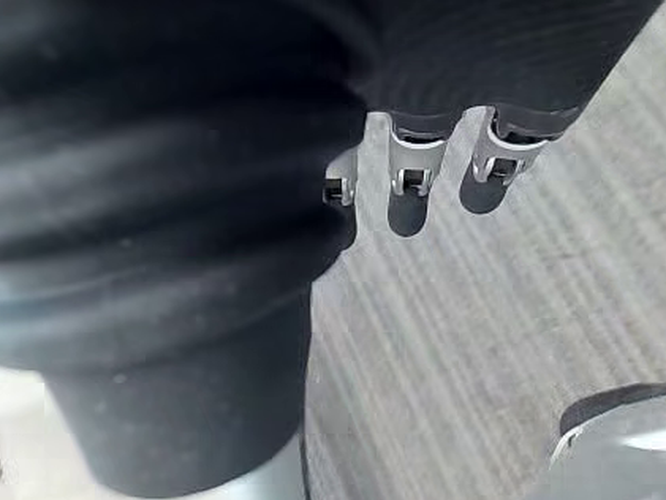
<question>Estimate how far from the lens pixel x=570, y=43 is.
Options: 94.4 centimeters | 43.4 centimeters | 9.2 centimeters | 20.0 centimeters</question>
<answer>9.2 centimeters</answer>
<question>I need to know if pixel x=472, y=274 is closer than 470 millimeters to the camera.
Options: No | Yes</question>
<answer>No</answer>
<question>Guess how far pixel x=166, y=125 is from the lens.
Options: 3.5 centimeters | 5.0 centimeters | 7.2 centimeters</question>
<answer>5.0 centimeters</answer>
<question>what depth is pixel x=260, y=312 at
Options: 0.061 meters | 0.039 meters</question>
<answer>0.061 meters</answer>
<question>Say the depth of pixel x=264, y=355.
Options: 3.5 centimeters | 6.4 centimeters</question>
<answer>6.4 centimeters</answer>
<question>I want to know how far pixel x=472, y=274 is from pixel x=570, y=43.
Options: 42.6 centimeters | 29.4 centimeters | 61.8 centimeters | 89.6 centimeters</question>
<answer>61.8 centimeters</answer>
